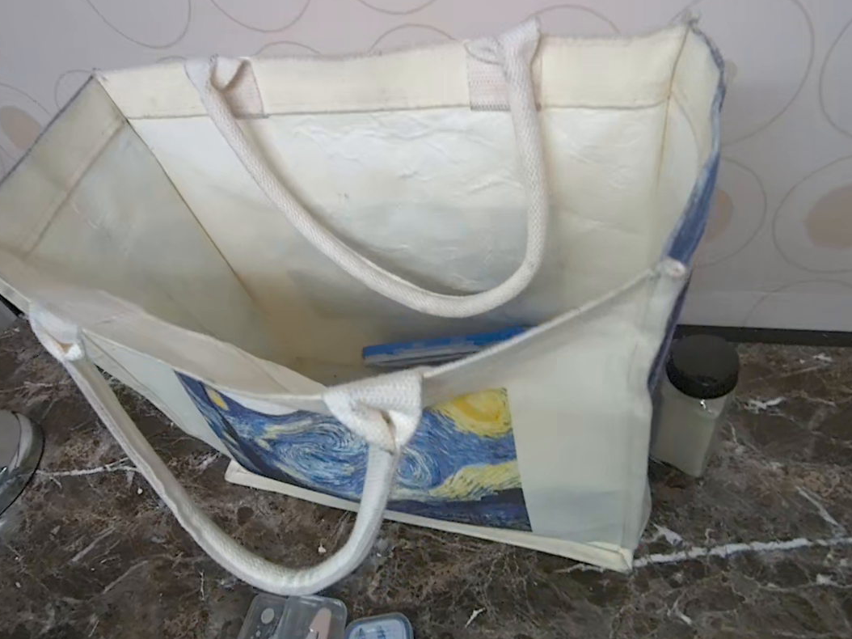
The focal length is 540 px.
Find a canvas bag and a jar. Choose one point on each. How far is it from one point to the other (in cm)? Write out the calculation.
Canvas bag: pixel (575, 446), depth ≈ 27.0 cm
Jar: pixel (689, 414), depth ≈ 37.1 cm
Difference across the image ≈ 10.6 cm
Depth difference = 37.1 - 27.0 = 10.1 cm
Total distance = √(difference across the image² + depth difference²) = √(10.6² + 10.1²) = 14.6 cm
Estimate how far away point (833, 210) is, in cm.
42.6
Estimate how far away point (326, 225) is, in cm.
35.8
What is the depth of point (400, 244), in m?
0.364
